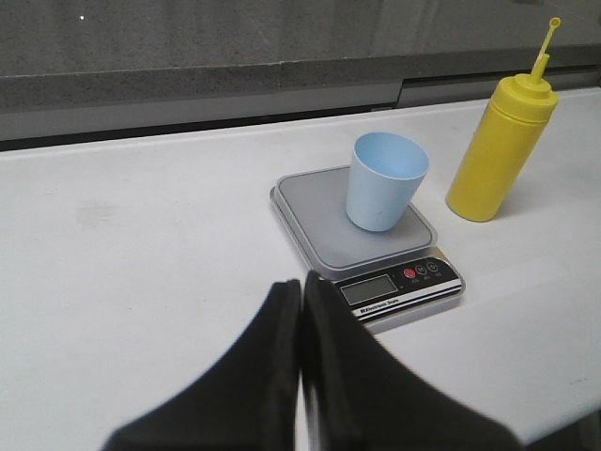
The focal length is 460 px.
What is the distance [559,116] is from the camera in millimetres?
812

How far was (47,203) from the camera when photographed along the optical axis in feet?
1.640

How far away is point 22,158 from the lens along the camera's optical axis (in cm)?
54.7

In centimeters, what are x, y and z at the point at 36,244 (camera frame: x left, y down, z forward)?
(26.1, 3.9, 45.7)

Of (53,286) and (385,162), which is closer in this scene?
(53,286)

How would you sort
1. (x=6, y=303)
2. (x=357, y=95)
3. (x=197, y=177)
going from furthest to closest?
(x=357, y=95) → (x=197, y=177) → (x=6, y=303)

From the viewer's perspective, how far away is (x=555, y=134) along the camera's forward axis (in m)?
0.759

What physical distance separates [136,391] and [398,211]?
0.283m

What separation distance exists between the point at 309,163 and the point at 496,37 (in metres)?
0.426

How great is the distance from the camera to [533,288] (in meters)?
0.502

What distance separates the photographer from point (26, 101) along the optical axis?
519 mm

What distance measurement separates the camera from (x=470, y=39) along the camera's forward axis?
0.760m

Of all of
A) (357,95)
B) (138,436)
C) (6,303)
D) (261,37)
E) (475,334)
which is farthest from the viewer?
(357,95)

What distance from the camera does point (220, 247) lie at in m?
0.486

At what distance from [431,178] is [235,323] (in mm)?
344

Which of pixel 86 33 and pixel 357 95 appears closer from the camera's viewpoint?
pixel 86 33

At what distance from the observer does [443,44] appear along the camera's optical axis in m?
0.730

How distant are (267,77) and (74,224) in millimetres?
297

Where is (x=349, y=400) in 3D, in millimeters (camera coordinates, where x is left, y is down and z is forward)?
(-7, 28, 67)

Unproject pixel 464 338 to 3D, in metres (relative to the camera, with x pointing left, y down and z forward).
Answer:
(-0.155, 0.128, 0.442)

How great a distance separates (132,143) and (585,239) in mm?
582

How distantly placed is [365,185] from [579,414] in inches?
10.66
